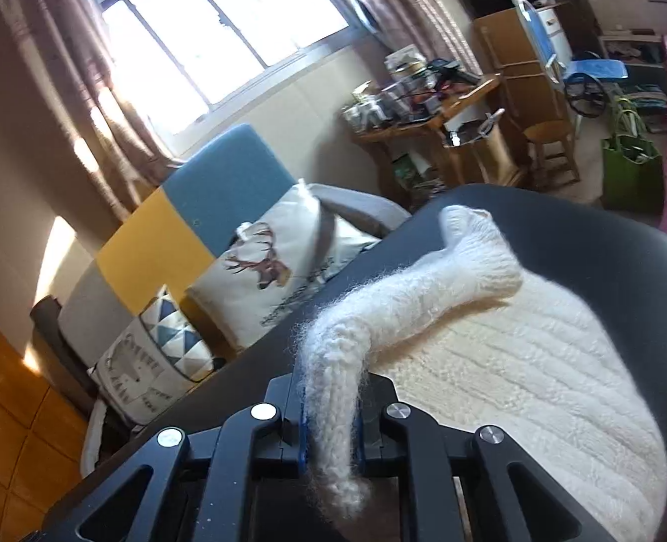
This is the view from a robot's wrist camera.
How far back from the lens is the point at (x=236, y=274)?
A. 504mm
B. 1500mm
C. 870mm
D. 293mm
C.
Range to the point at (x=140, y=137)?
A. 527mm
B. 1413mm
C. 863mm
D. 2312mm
C.
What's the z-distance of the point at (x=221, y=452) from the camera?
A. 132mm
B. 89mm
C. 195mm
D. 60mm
D.
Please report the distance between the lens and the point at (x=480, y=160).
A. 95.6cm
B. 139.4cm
A.
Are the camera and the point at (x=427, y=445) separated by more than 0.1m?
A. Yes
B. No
B.
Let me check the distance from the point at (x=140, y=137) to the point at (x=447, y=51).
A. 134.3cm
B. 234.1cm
A.
